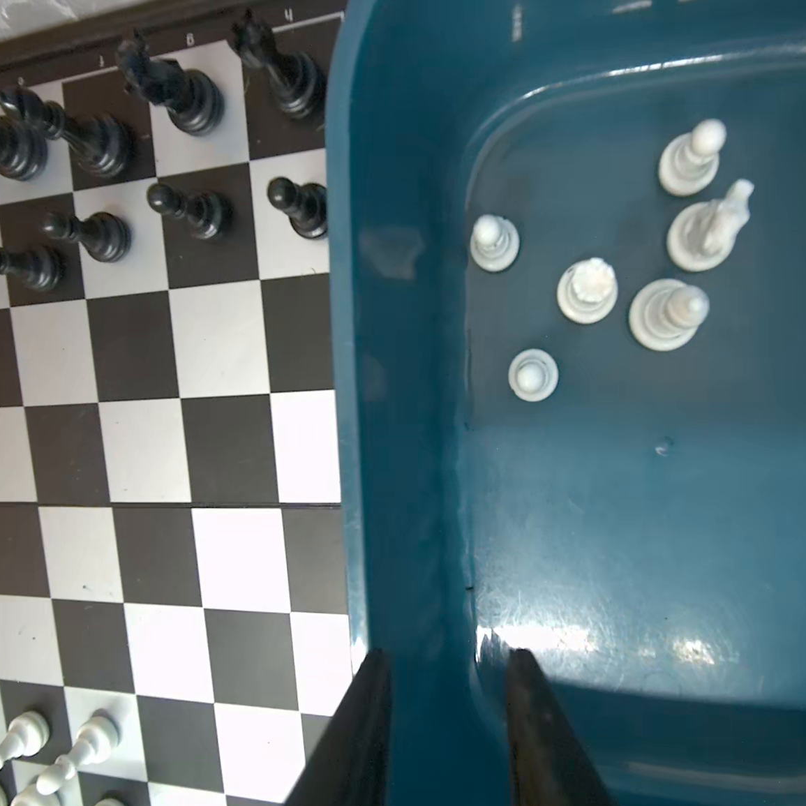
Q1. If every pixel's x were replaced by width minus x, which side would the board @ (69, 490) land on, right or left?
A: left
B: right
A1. B

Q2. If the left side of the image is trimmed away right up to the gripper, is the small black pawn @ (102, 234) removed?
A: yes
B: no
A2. A

